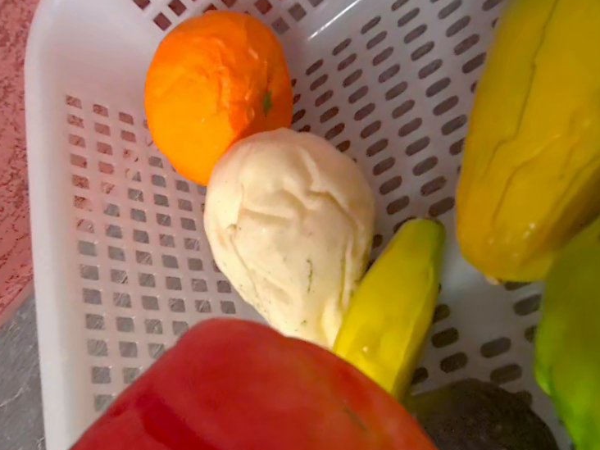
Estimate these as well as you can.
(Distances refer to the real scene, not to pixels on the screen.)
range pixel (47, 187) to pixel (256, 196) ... 9.4 cm
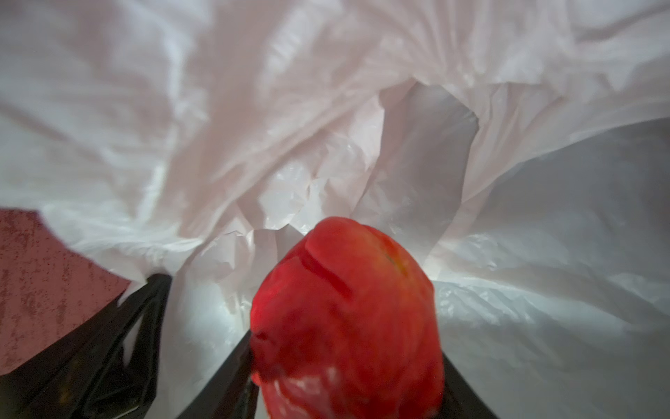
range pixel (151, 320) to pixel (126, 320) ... 1.7 cm
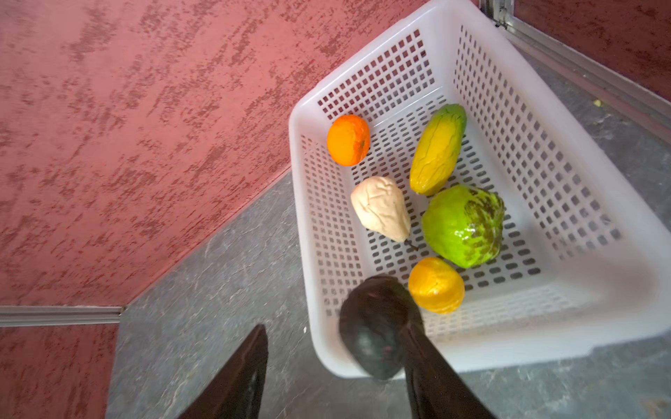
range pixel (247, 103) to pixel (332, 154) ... 16.3 cm
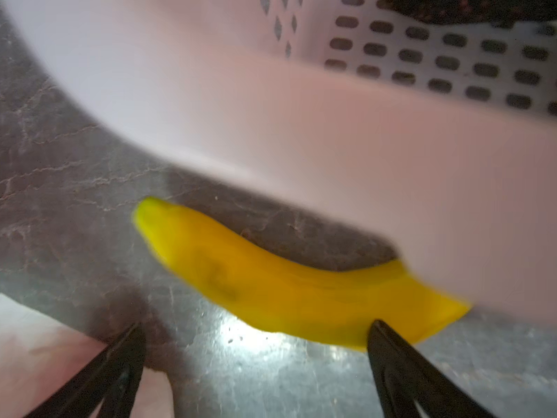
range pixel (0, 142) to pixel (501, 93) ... 28.8 cm
